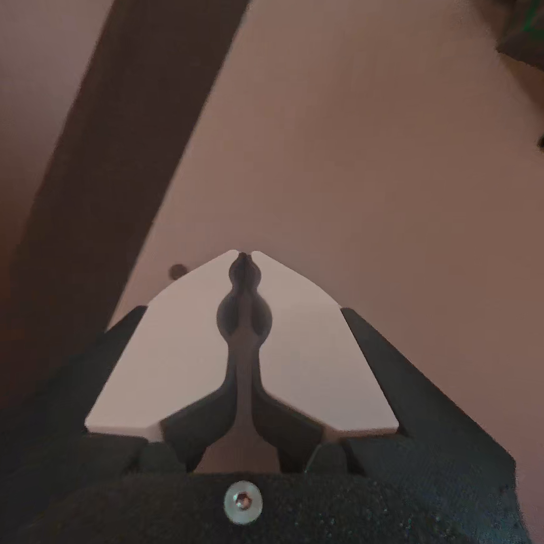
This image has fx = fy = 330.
What distance separates the spot at (246,343) from the camera? No need to be exact.
~15 cm
Please compute the straight-line distance between the spot at (367,155) and the spot at (149,134). No need to be exact.
~9 cm
Compute the depth of the spot at (149,134) in camera coordinates. No need to be exact.
~13 cm
I'd like the distance from the camera to the spot at (105,435). No need to be exact.
~6 cm
